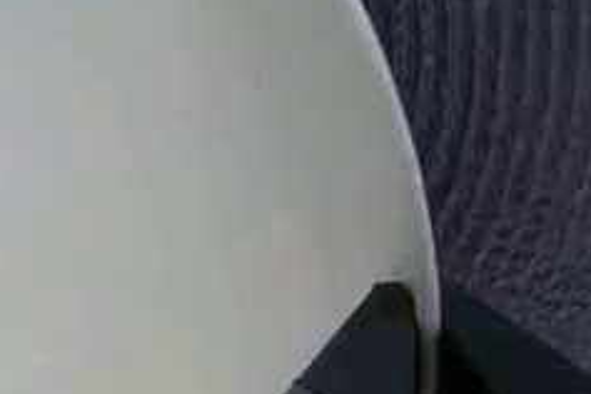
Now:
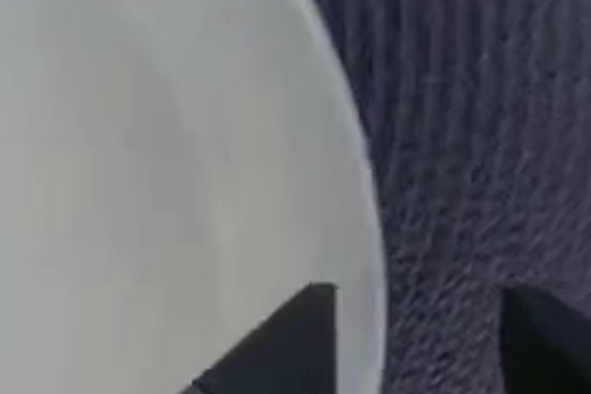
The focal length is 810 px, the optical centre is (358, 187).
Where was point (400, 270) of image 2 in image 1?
[564, 263]
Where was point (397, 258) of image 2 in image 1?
[561, 252]
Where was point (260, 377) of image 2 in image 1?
on the gripper
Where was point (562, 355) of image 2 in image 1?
on the gripper
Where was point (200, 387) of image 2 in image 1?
on the gripper
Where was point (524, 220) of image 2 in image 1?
out of view
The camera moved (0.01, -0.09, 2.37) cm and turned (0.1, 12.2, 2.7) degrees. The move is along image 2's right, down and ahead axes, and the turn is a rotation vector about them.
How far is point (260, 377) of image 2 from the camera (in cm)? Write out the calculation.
In image 1: it moves with the camera, so can't triangulate
Depth by eye ≈ 7.5 cm
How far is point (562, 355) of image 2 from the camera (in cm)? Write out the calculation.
In image 1: it moves with the camera, so can't triangulate
Depth by eye ≈ 8.3 cm
